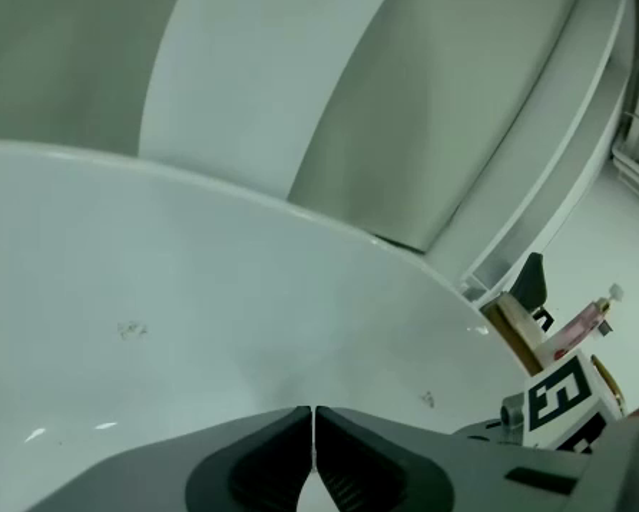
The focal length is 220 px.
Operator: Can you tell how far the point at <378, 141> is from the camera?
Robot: approx. 522 mm
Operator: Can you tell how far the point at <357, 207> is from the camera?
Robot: approx. 630 mm
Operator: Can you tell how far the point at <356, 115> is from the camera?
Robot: approx. 456 mm
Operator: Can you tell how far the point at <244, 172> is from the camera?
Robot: approx. 279 mm
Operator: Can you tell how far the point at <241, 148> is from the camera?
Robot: approx. 259 mm
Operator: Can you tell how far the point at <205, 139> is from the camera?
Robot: approx. 232 mm
